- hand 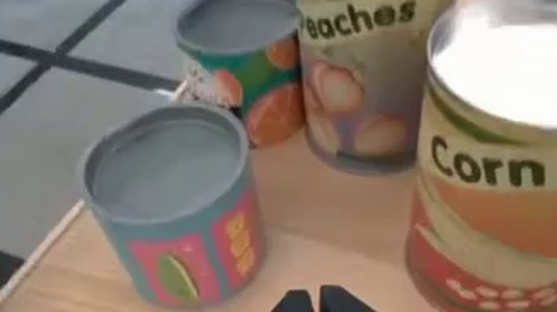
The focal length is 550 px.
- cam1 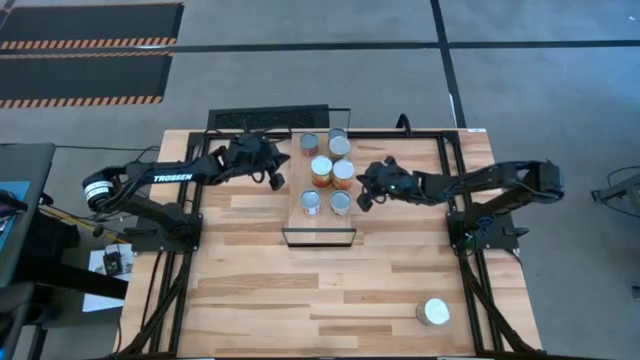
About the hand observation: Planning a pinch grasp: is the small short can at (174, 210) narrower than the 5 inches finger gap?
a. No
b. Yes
b.

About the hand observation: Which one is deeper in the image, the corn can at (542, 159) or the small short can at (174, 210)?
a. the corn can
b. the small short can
b.

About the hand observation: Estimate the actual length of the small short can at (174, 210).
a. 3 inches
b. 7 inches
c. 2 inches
a.

